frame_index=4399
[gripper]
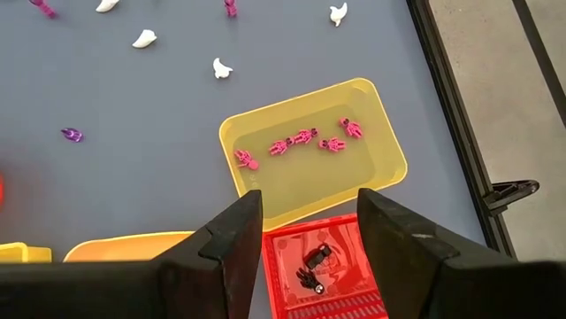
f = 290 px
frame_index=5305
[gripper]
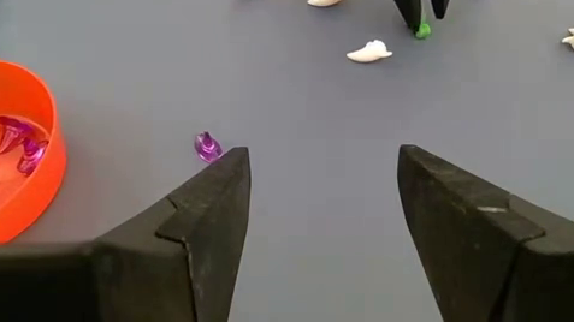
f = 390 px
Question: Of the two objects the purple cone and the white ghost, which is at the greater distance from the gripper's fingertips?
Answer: The white ghost.

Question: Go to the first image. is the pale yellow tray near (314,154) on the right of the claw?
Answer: Yes.

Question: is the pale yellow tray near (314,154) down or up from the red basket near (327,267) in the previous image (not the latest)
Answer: Up.

